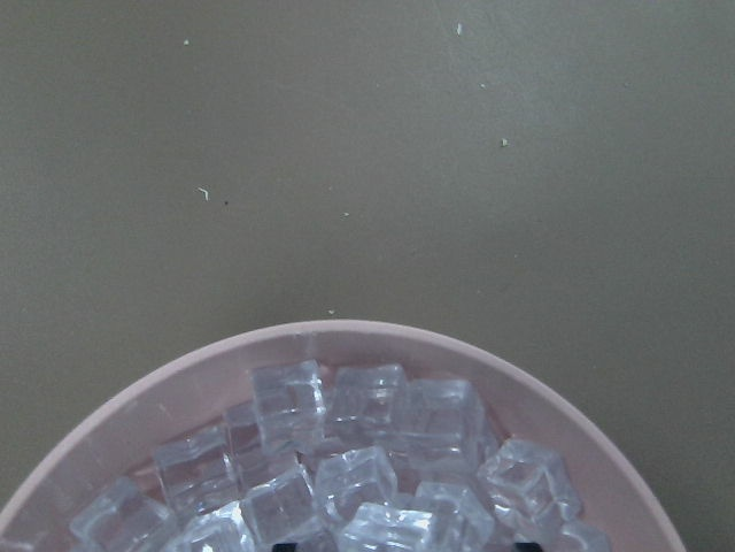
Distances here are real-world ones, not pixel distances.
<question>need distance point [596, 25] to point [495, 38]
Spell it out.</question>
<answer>six centimetres</answer>
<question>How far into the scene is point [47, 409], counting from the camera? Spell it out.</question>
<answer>twenty-three centimetres</answer>
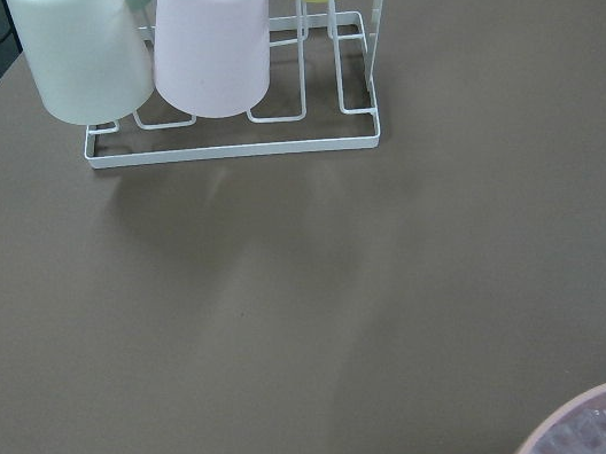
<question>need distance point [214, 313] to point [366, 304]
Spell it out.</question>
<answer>ten centimetres</answer>
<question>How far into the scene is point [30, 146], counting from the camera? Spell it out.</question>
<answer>forty-two centimetres</answer>
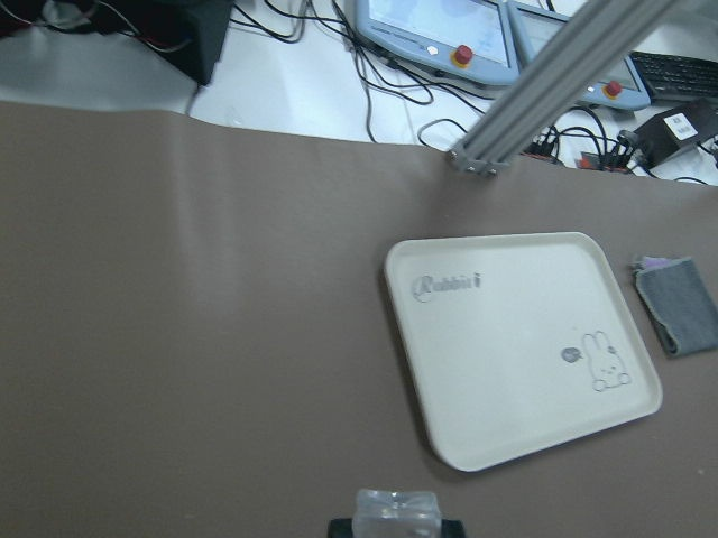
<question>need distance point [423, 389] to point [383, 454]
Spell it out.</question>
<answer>seven centimetres</answer>
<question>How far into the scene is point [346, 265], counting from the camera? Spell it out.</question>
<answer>forty-nine centimetres</answer>
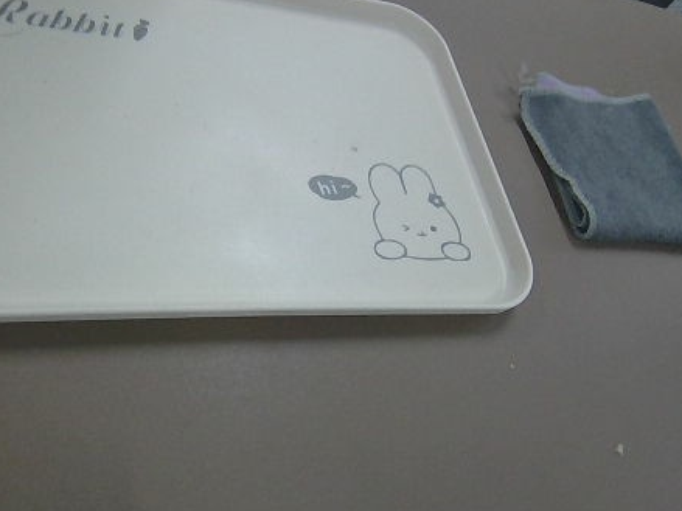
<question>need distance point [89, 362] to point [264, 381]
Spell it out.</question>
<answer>seven centimetres</answer>
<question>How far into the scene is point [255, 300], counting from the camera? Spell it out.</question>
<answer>thirty-two centimetres</answer>
